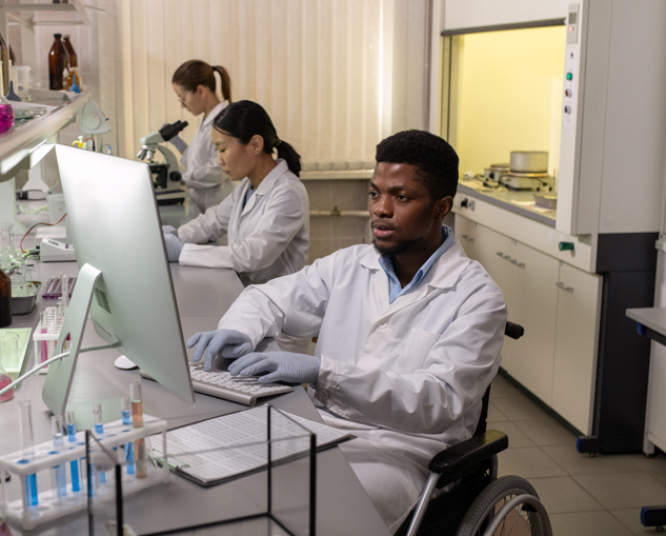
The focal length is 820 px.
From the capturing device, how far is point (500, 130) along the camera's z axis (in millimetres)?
4853

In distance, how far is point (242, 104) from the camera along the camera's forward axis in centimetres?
323

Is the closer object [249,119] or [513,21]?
[249,119]

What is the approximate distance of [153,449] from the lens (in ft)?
4.29

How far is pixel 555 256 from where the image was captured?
3.47m

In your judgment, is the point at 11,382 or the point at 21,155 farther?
the point at 11,382

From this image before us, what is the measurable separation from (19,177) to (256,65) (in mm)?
1541

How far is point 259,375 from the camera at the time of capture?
5.82 ft

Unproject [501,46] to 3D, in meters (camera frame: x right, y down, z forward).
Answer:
(0.97, -1.27, 4.74)

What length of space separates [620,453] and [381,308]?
174 cm

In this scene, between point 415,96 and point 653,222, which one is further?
point 415,96

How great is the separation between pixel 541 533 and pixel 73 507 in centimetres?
99

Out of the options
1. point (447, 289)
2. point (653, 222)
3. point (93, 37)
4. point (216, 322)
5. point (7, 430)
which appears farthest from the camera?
point (93, 37)

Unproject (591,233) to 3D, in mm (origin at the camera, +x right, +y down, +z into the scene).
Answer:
(982, -131, 3114)

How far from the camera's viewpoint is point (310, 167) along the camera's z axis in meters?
5.17

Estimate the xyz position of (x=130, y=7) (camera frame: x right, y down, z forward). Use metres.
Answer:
(-1.18, -1.52, 4.83)

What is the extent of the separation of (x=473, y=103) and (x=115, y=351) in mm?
3379

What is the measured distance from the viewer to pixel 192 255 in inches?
125

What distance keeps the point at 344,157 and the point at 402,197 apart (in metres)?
3.29

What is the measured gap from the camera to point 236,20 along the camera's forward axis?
16.1 ft

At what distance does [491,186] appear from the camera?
4462 millimetres

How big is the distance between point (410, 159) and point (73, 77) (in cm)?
262

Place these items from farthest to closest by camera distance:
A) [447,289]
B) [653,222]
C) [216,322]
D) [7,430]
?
[653,222] → [216,322] → [447,289] → [7,430]
